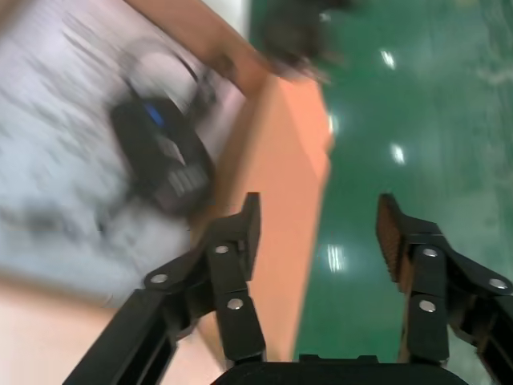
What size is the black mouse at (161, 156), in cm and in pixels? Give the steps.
Actual span ≈ 9.7 cm
Endpoints: (129, 99), (192, 210)
Span in the image = √((192 - 129)² + (210 - 99)²) = 128 px
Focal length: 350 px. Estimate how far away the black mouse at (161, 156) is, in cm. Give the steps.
Depth = focal length × actual span / span in the image = 350 × 9.7 / 128 = 26.5 cm
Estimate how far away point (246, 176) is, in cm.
30.1
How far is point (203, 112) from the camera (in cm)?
31.3
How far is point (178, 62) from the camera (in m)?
0.306
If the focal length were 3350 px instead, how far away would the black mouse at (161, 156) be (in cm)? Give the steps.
Depth = focal length × actual span / span in the image = 3350 × 9.7 / 128 = 253.9 cm
